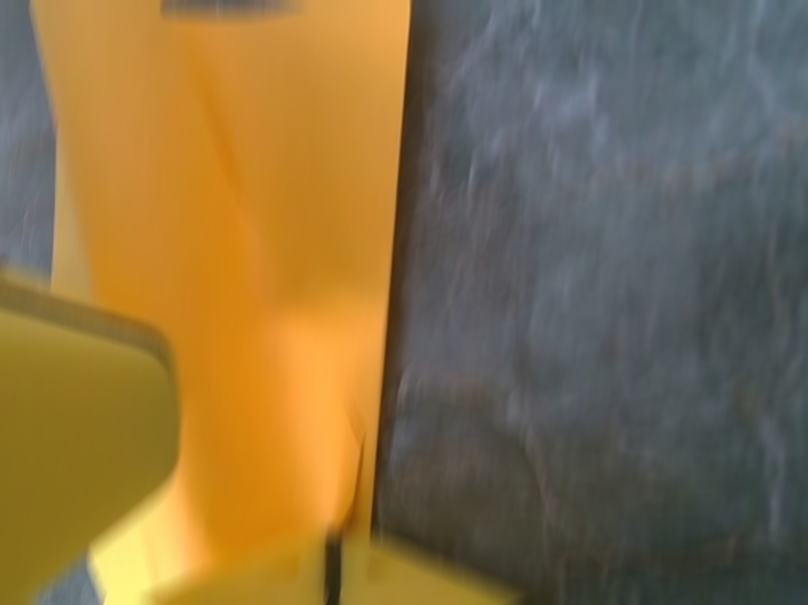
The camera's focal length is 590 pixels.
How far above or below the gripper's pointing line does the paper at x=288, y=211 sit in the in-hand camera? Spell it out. fifty-one millimetres up
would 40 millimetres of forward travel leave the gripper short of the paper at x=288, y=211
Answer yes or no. no
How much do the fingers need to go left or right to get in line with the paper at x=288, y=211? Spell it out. eight millimetres left
